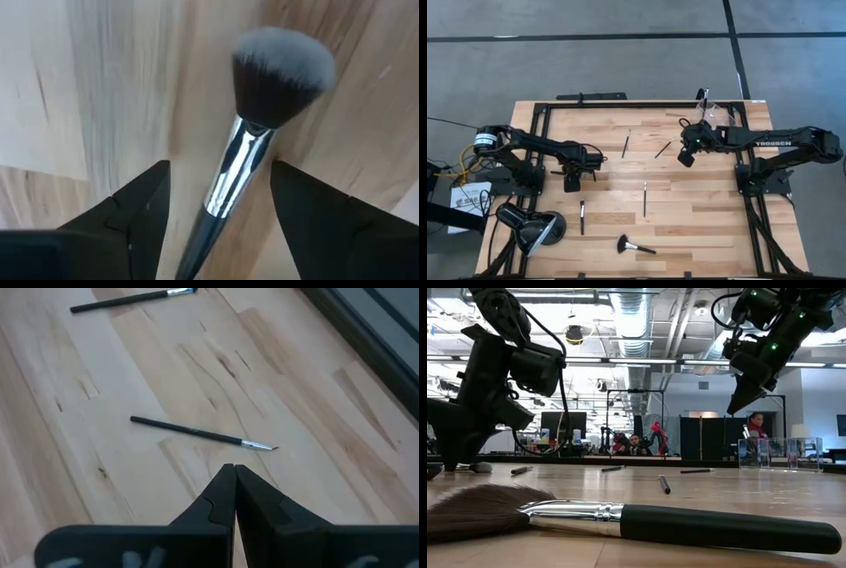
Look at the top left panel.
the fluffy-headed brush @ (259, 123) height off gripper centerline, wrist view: up by 2.4 cm
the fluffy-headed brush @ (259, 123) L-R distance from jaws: right by 1.1 cm
